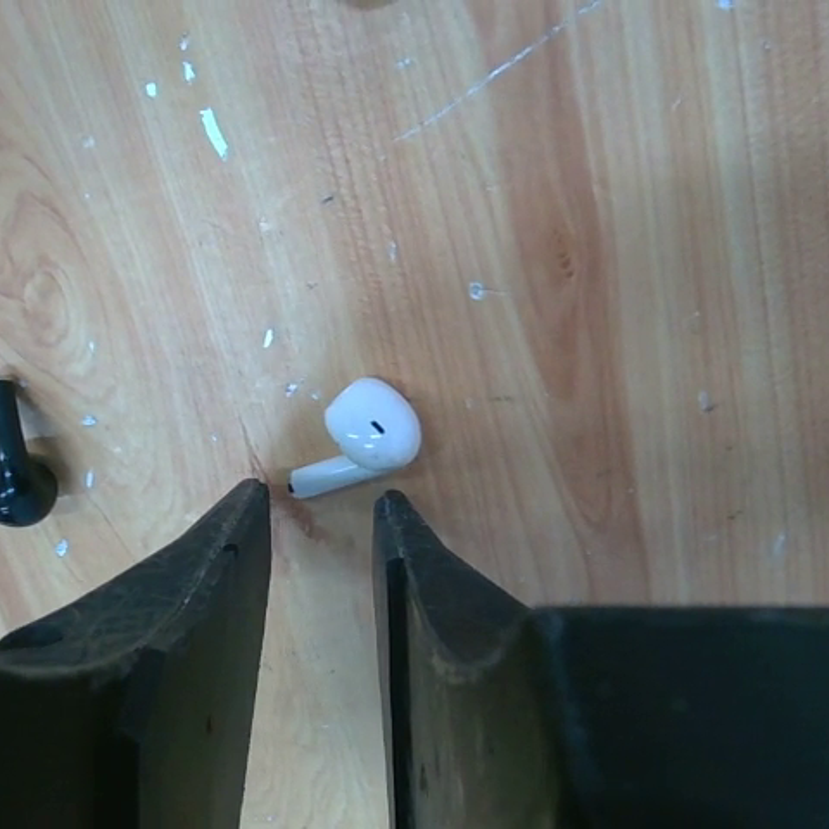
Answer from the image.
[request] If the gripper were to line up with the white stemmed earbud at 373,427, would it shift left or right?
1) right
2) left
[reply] 1
